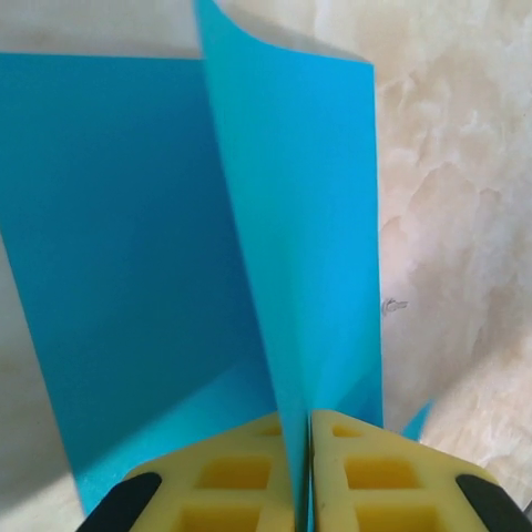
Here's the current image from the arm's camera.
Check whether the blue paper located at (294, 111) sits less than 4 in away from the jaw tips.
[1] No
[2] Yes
2
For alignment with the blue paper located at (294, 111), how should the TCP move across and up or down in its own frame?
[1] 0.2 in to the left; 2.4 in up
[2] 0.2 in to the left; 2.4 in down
1
